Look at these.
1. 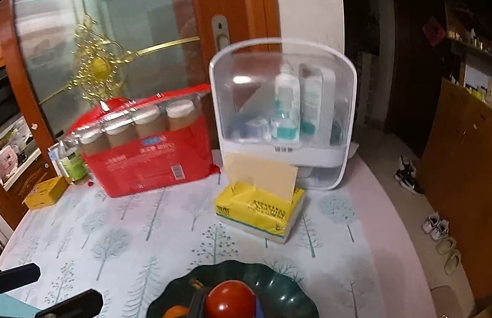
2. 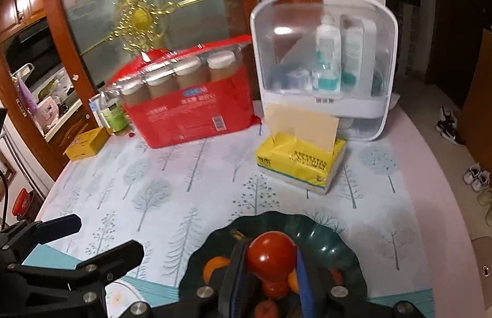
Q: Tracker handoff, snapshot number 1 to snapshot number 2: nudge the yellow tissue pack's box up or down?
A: Up.
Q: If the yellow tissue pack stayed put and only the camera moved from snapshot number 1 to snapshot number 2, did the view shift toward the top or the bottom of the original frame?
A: The bottom.
